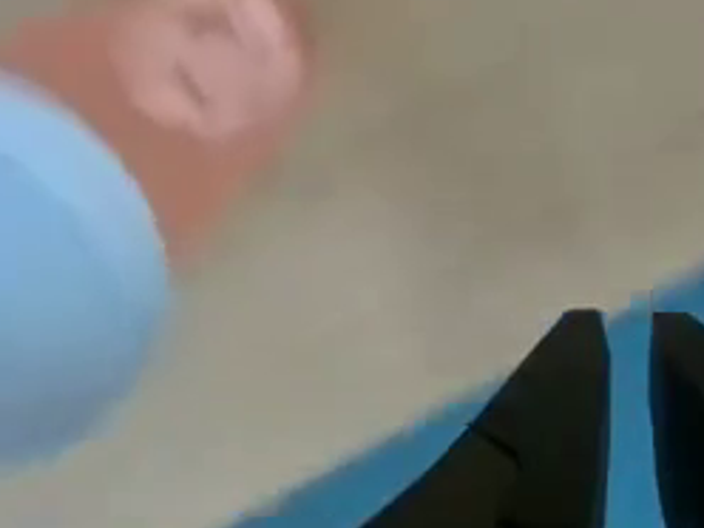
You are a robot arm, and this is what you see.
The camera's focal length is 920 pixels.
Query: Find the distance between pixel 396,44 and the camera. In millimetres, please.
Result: 113 millimetres
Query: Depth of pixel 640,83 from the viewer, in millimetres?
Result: 109 millimetres
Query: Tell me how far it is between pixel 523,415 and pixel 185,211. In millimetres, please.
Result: 66 millimetres
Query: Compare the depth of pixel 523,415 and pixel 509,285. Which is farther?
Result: Pixel 509,285
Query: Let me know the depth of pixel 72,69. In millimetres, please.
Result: 122 millimetres
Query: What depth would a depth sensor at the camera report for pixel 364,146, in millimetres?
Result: 120 millimetres
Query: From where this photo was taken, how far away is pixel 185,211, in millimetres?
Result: 128 millimetres
